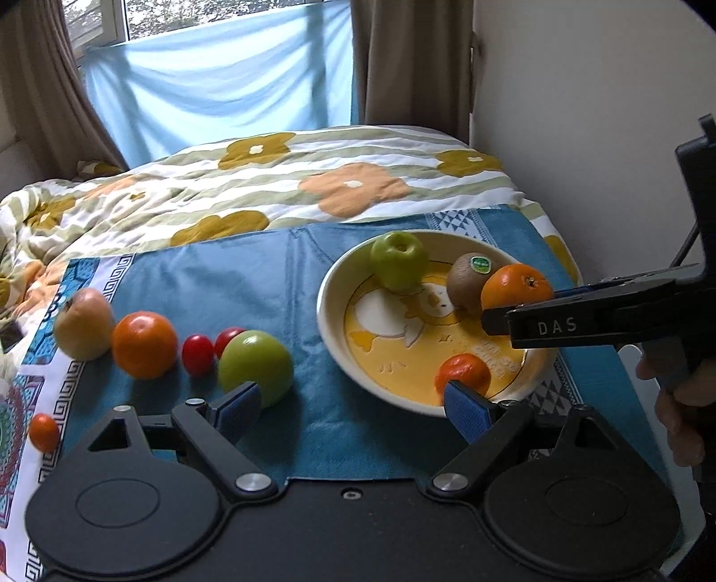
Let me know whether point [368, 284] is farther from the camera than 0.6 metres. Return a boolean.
false

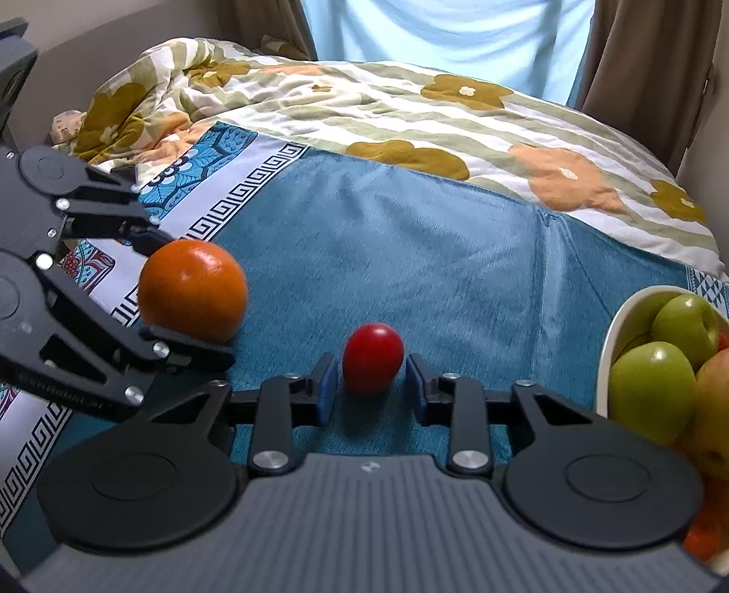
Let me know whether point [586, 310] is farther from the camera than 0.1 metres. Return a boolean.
true

